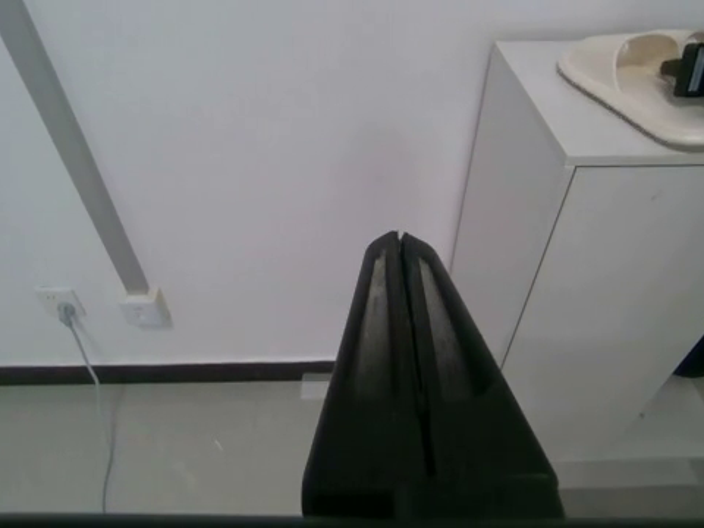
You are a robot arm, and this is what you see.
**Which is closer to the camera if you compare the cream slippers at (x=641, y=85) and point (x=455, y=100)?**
the cream slippers at (x=641, y=85)

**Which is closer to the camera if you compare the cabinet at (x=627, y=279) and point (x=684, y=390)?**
the cabinet at (x=627, y=279)

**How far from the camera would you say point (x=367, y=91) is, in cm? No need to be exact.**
56 cm

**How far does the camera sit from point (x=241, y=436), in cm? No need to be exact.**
87 cm

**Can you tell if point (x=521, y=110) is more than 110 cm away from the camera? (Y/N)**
N

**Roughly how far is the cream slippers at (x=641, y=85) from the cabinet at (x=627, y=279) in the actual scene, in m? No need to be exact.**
0.17 m

